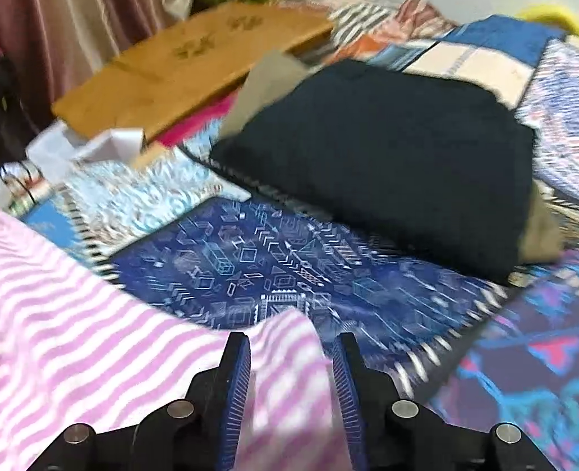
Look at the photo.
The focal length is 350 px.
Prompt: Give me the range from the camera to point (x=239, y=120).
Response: About 33.4 cm from the camera.

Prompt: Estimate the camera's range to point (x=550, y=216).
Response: I'd estimate 21.1 cm.

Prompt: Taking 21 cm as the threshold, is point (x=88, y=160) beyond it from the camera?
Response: yes

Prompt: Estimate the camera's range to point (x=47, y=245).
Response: Depth: 21.0 cm.

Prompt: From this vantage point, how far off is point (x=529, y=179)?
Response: Maybe 22.2 cm.

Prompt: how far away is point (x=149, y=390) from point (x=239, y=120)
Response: Roughly 26.7 cm.

